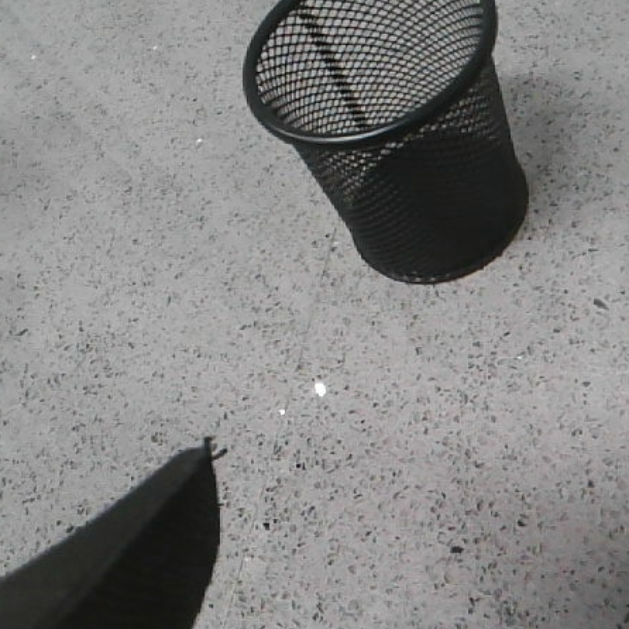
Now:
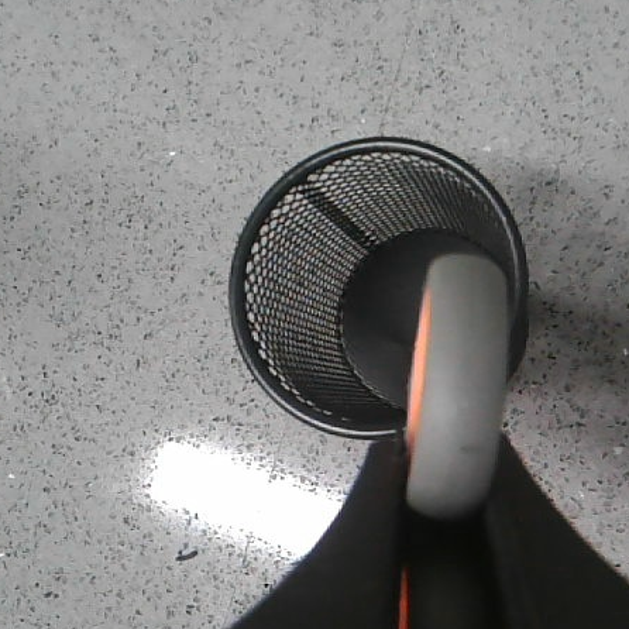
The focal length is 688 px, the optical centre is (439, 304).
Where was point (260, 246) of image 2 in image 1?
[269, 55]
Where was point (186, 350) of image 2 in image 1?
[214, 278]
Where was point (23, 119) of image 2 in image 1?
[75, 145]
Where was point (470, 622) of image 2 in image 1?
moved
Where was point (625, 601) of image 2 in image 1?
on the gripper
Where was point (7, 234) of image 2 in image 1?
[55, 228]
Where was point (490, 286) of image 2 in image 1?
moved
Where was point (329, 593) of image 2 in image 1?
on the gripper
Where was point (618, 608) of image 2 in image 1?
on the gripper
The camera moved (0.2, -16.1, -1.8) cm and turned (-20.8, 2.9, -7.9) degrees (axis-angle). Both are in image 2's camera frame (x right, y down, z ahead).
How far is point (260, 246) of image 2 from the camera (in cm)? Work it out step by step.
Same point in image 1: (269, 55)
Lens distortion: small
Without the rotation = (269, 55) rotated by (20.8, -2.9, 7.9) degrees = (250, -327)
Shift in y = -327 - 246 = -573 px
Pixels from centre = -327 - 304 = -631 px
Depth = (focal length * move down - pixels from centre * move ahead) / shift = (688 * (-16.1) - (-631) * (-1.8)) / (-573) = (-11076.8 - 1135.8) / (-573) = -12212.6 / (-573) = 21.3 cm
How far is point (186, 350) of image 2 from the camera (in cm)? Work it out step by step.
Same point in image 1: (214, 278)
Lens distortion: small
Without the rotation = (214, 278) rotated by (20.8, -2.9, 7.9) degrees = (176, -29)
Shift in y = -29 - 350 = -379 px
Pixels from centre = -29 - 304 = -333 px
Depth = (focal length * move down - pixels from centre * move ahead) / shift = (688 * (-16.1) - (-333) * (-1.8)) / (-379) = (-11076.8 - 599.4) / (-379) = -11676.2 / (-379) = 30.8 cm
